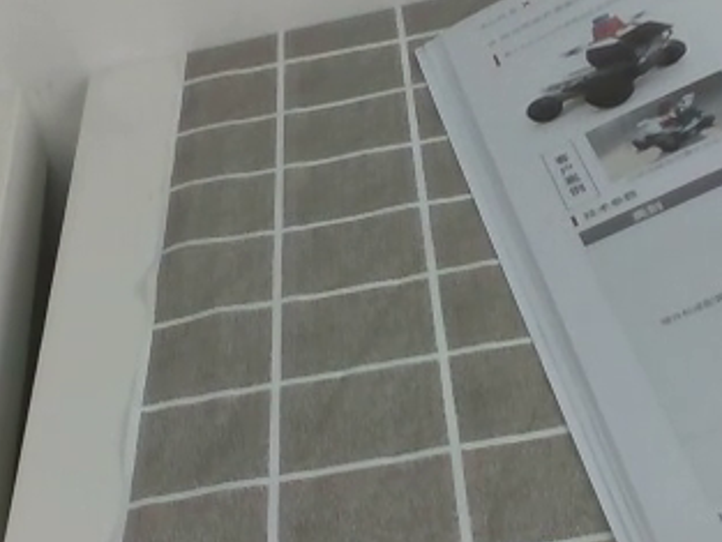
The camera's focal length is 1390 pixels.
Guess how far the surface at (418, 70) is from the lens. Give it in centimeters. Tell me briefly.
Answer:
The surface at (418, 70) sits about 54.0cm away.
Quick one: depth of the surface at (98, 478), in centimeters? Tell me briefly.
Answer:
I'd say 39.0cm.
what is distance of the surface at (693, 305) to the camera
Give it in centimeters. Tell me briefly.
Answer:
Approximately 38.3cm.
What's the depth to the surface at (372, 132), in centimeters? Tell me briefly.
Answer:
51.2cm, roughly.
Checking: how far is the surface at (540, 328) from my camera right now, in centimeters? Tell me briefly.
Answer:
The camera is 40.1cm from the surface at (540, 328).
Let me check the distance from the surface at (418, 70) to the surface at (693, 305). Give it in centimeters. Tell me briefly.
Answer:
19.2cm or so.
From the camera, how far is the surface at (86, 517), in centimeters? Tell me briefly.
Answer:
Depth: 37.8cm.
